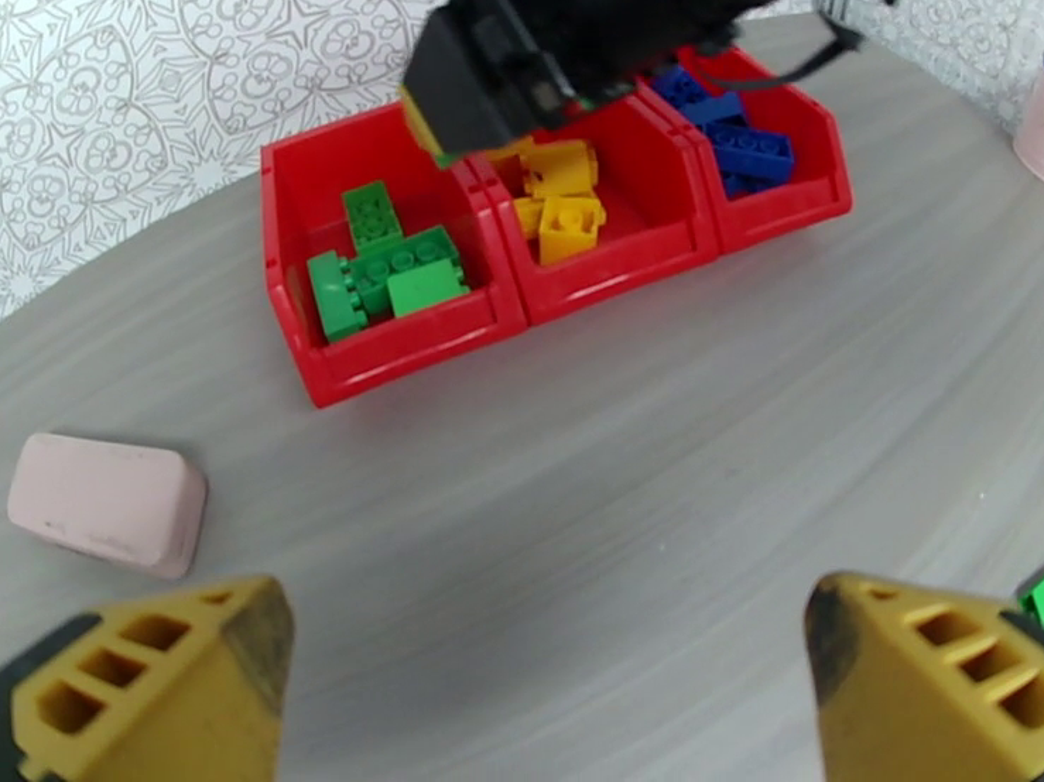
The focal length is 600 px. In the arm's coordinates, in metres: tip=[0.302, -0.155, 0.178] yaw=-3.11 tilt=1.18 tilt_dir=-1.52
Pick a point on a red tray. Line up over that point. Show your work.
Red tray: pixel (396, 353)
Where the gripper would land: (555, 699)
Offset right in the picture ≈ -0.076 m
Offset up in the picture ≈ 0.162 m
Picture right, in the arm's axes = (cos(yaw), sin(yaw)) = (cos(-3.11), sin(-3.11)) = (-1.000, -0.032)
Picture up, in the arm's axes = (-sin(yaw), cos(yaw)) = (0.032, -1.000)
Move = offset right × picture right + offset up × picture up = -0.076 × (-1.000, -0.032) + 0.162 × (0.032, -1.000) = (0.081, -0.160) m
Goal = tip + move = (0.302, -0.155) + (0.081, -0.160) = (0.383, -0.315) m
Distance to move = √(0.081² + (-0.160)²) = 0.179 m
Lined up before moving (within 0.02 m)? 0.179 ≥ 0.02, so no
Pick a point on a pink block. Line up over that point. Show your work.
Pink block: pixel (106, 503)
Where the gripper would land: (555, 699)
Offset right in the picture ≈ -0.245 m
Offset up in the picture ≈ 0.070 m
Picture right, in the arm's axes = (cos(yaw), sin(yaw)) = (cos(-3.11), sin(-3.11)) = (-1.000, -0.032)
Picture up, in the arm's axes = (-sin(yaw), cos(yaw)) = (0.032, -1.000)
Move = offset right × picture right + offset up × picture up = -0.245 × (-1.000, -0.032) + 0.070 × (0.032, -1.000) = (0.247, -0.062) m
Goal = tip + move = (0.302, -0.155) + (0.247, -0.062) = (0.549, -0.217) m
Distance to move = √(0.247² + (-0.062)²) = 0.255 m
Lined up before moving (within 0.02 m)? 0.255 ≥ 0.02, so no
